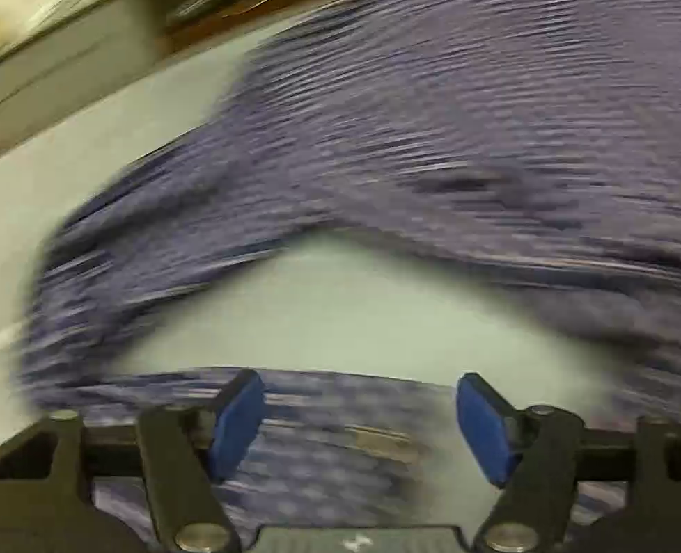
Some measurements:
Which is closer to the camera if you compare the shirt at x=530, y=119 and the spot at x=162, y=385? Reply in plain English.
=> Should be the spot at x=162, y=385.
Tell me how far into the scene the bed at x=356, y=307 sits, measured from the camera. No need to be exact. Reply in plain English.
=> 228 mm or so.
Which has more distance from the camera: the spot at x=631, y=403 or the spot at x=416, y=51? Reply in plain English.
=> Farther: the spot at x=416, y=51
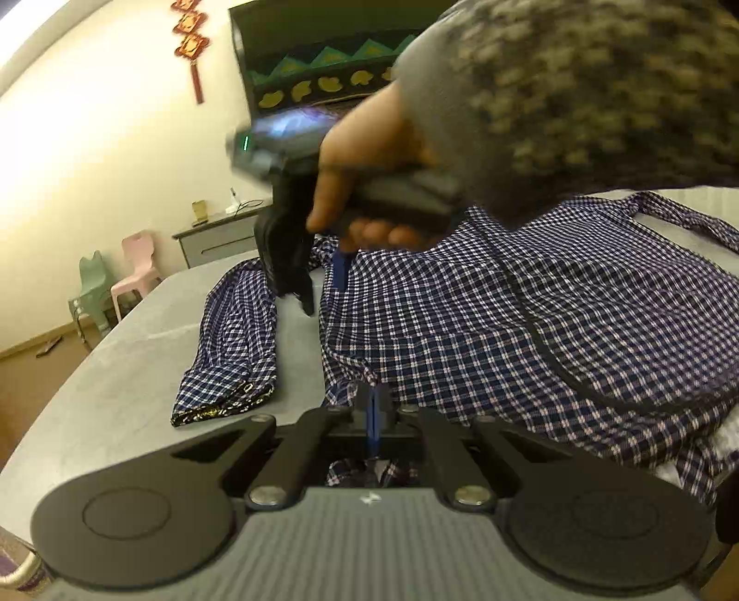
Which is closer to the camera if you compare the grey sideboard at x=216, y=241 and the grey table at x=124, y=383? Reply in plain English.
=> Should be the grey table.
Tell me how far into the scene the spot at x=105, y=123 sits, measured from the camera. No need to be exact. Reply in plain English.
=> 1415 mm or so.
Which has more distance from the camera: the spot at x=192, y=347 or the spot at x=347, y=186? Reply in plain English.
=> Farther: the spot at x=192, y=347
